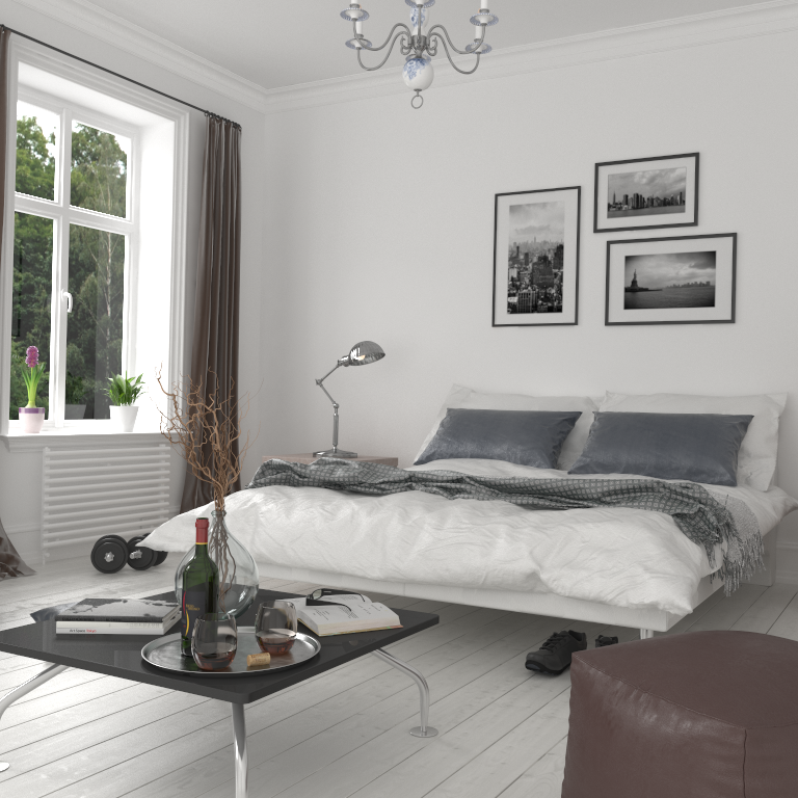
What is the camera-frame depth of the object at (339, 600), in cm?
244.3
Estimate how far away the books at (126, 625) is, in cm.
231.9
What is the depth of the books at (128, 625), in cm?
232.0
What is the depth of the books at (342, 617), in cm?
244.5
